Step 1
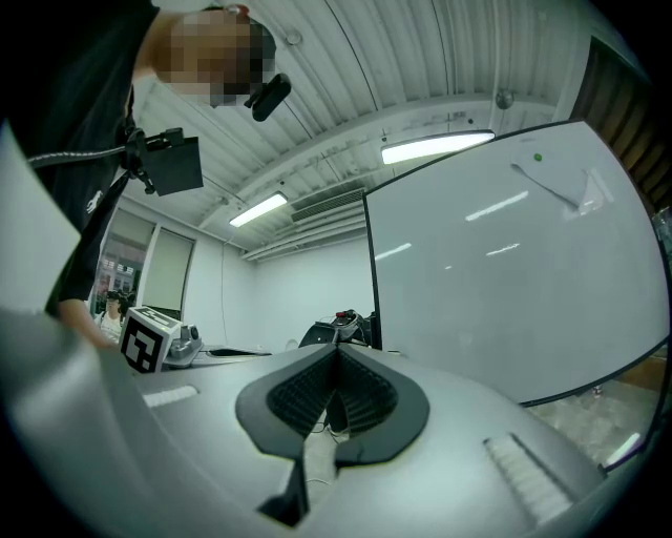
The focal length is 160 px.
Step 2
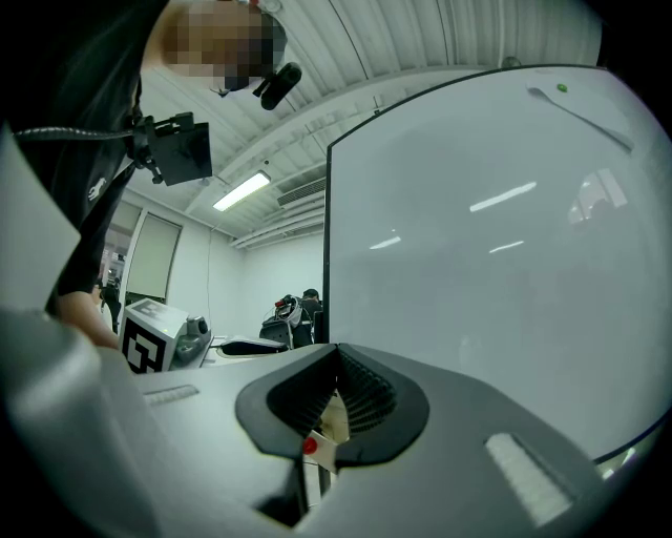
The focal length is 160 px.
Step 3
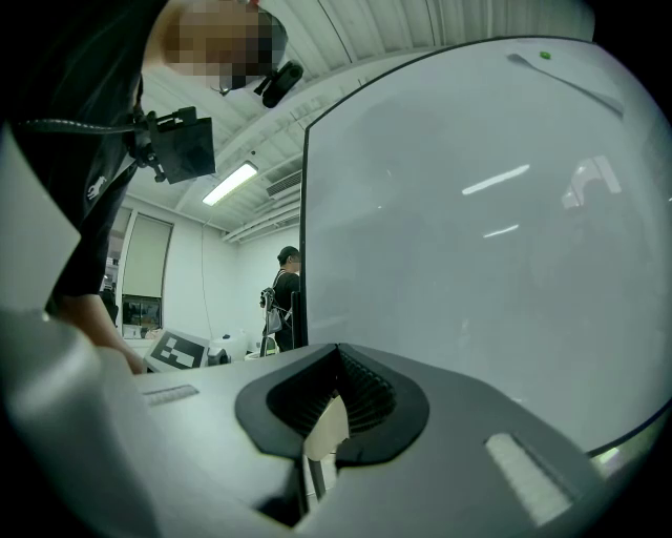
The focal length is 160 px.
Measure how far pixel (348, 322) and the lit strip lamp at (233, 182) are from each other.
2.20 m

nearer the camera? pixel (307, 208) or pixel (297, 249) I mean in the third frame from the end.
Pixel (307, 208)

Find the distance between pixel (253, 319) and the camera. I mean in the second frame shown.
3.03 m

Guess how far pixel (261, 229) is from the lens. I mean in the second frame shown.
2.69 m

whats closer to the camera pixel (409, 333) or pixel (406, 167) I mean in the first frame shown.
Pixel (409, 333)

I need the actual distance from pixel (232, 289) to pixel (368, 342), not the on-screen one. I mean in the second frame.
3.79 m

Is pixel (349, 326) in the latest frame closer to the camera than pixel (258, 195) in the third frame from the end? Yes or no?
Yes

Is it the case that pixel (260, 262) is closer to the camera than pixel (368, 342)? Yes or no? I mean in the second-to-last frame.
No

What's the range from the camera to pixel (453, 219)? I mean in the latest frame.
0.18 m

